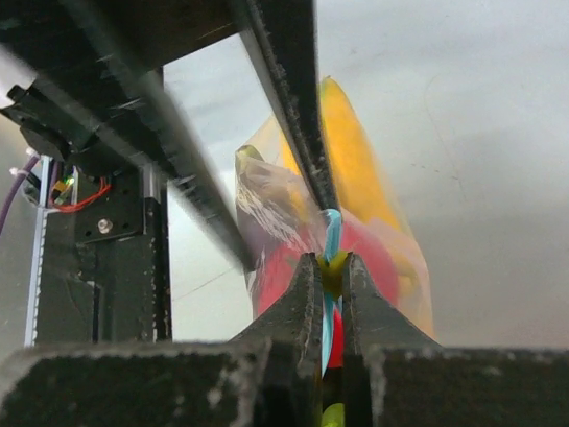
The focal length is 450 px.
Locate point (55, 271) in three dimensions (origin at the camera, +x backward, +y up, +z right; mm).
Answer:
(-486, -60, -231)

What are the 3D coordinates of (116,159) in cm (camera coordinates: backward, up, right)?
(-49.3, 5.7, -17.4)

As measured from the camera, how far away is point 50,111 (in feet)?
1.312

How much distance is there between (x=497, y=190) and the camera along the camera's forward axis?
44.1cm

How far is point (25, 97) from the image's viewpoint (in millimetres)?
386

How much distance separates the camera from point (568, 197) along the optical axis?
0.424 metres

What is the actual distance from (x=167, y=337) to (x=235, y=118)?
252 mm

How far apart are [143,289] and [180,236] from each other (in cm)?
6.3

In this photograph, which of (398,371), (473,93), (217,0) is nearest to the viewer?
(398,371)

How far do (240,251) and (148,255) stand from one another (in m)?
0.346

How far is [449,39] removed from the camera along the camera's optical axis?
1.735ft

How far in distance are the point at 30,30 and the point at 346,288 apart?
8.7cm

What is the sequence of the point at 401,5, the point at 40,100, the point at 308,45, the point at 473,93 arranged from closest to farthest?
the point at 308,45
the point at 40,100
the point at 473,93
the point at 401,5

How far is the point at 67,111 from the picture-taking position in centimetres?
40.6

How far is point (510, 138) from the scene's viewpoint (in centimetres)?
46.2

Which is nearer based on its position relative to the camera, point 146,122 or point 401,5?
point 146,122

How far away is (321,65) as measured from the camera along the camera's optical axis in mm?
545

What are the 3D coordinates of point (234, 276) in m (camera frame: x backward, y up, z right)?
(-0.454, -0.062, -0.048)

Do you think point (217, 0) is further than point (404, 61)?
No

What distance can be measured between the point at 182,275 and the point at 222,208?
0.336 m

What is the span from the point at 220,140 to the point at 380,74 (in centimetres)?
20.3

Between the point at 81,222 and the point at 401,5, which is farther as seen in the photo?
the point at 401,5

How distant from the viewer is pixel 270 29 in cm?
10.9
